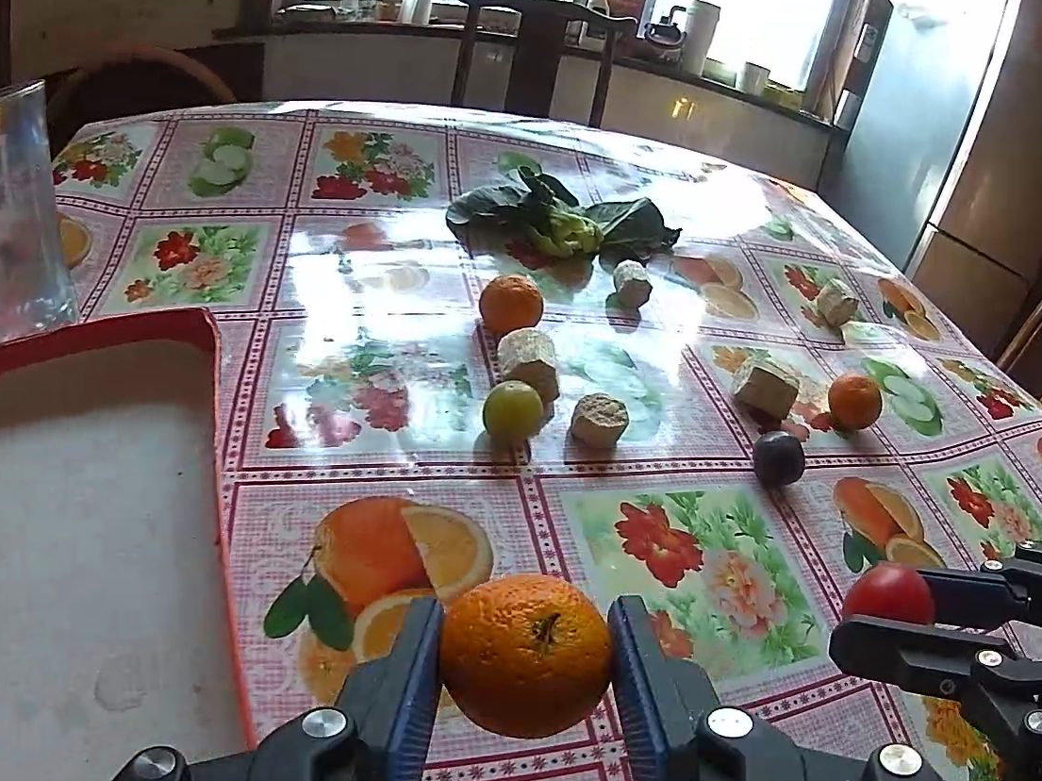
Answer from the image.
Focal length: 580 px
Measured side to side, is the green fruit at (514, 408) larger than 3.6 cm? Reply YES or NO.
NO
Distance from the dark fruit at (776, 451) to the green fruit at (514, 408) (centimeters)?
approx. 13 cm
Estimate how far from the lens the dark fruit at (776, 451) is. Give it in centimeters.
approx. 26 cm
